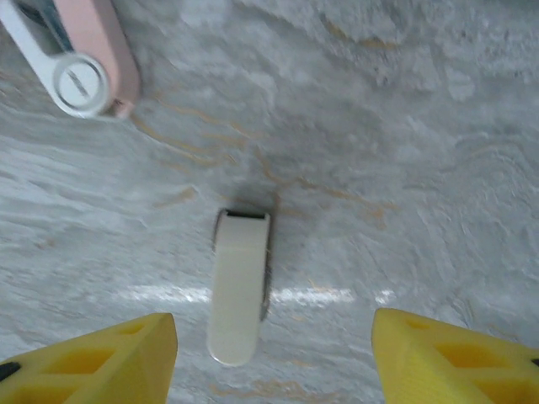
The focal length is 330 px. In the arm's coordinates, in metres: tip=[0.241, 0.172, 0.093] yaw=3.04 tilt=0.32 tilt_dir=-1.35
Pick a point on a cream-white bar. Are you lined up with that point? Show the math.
Cream-white bar: at (240, 285)
Spot straight below the gripper: (289, 248)
Offset right in the image ≈ -0.019 m
Offset up in the image ≈ -0.007 m
Image right, in the arm's axes = (cos(yaw), sin(yaw)) = (cos(3.04), sin(3.04)) = (-0.995, 0.101)
Image up, in the arm's axes = (-sin(yaw), cos(yaw)) = (-0.101, -0.995)
Move = offset right × image right + offset up × image up = -0.019 × (-0.995, 0.101) + (-0.007) × (-0.101, -0.995) = (0.020, 0.005) m
New position = tip + move = (0.241, 0.172) + (0.020, 0.005) = (0.261, 0.177) m
Length of the move = √(0.020² + 0.005²) = 0.021 m
Lined up (within 0.02 m)? 0.021 ≥ 0.02, so no
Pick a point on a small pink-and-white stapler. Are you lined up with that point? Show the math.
Small pink-and-white stapler: at (81, 59)
Spot straight below the gripper: (289, 248)
Offset right in the image ≈ -0.085 m
Offset up in the image ≈ 0.090 m
Image right, in the arm's axes = (cos(yaw), sin(yaw)) = (cos(3.04), sin(3.04)) = (-0.995, 0.101)
Image up, in the arm's axes = (-sin(yaw), cos(yaw)) = (-0.101, -0.995)
Move = offset right × image right + offset up × image up = -0.085 × (-0.995, 0.101) + 0.090 × (-0.101, -0.995) = (0.075, -0.098) m
New position = tip + move = (0.241, 0.172) + (0.075, -0.098) = (0.316, 0.074) m
Length of the move = √(0.075² + (-0.098)²) = 0.123 m
Lined up (within 0.02 m)? 0.123 ≥ 0.02, so no
